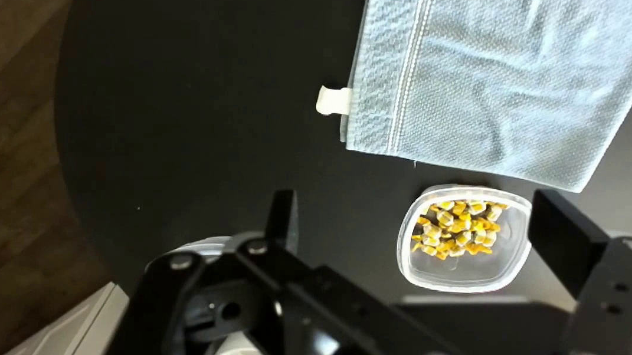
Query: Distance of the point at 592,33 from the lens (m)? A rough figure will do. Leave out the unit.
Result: 0.47
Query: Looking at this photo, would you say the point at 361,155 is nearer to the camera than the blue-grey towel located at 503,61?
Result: No
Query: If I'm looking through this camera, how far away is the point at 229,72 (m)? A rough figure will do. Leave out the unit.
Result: 0.53
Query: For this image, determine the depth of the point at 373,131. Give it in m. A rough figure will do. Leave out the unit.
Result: 0.55
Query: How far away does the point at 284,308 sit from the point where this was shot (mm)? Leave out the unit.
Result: 96
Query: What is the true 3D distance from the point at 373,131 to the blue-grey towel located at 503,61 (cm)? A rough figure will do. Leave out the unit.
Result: 17
